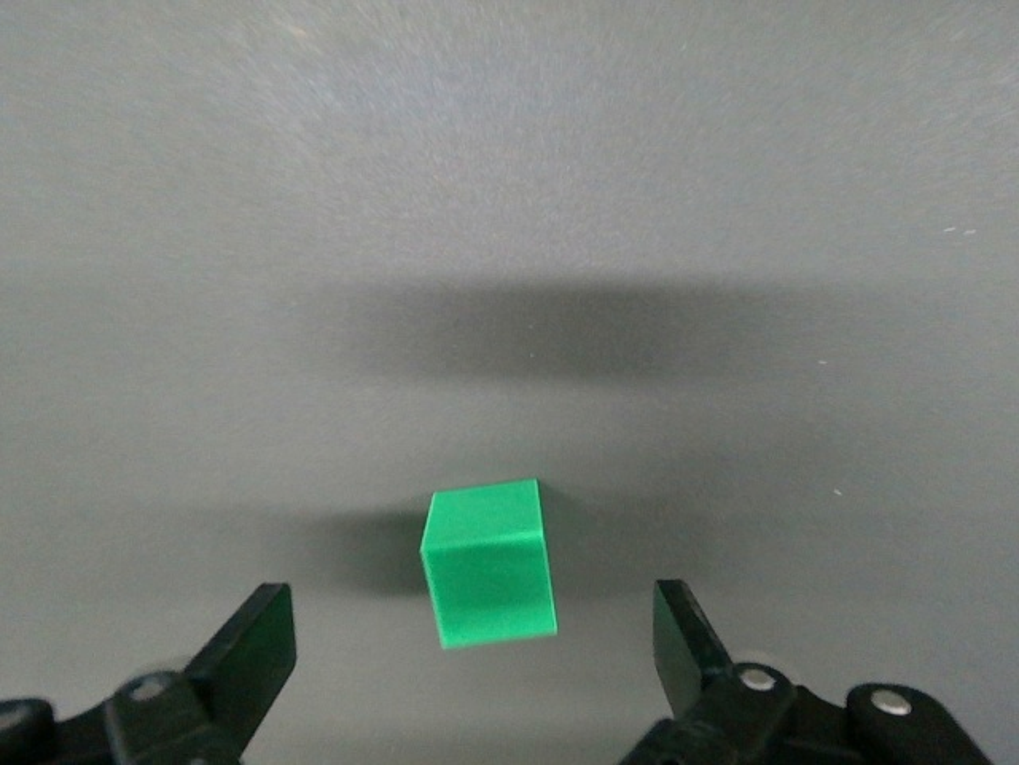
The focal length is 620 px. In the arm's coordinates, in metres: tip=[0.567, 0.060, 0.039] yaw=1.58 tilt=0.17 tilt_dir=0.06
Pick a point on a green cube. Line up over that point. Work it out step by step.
Green cube: pixel (483, 545)
Where the gripper would land: (477, 594)
Error right in the picture ≈ 0.002 m
Error up in the picture ≈ 0.015 m
Picture right, in the arm's axes = (cos(yaw), sin(yaw)) = (cos(1.58), sin(1.58)) = (-0.009, 1.000)
Picture up, in the arm's axes = (-sin(yaw), cos(yaw)) = (-1.000, -0.009)
Move = error right × picture right + error up × picture up = 0.002 × (-0.009, 1.000) + 0.015 × (-1.000, -0.009) = (-0.015, 0.002) m
Goal = tip + move = (0.567, 0.060) + (-0.015, 0.002) = (0.552, 0.062) m
Distance to move = √((-0.015)² + 0.002²) = 0.015 m
Already lined up (within 0.02 m)? 0.015 < 0.02, so yes
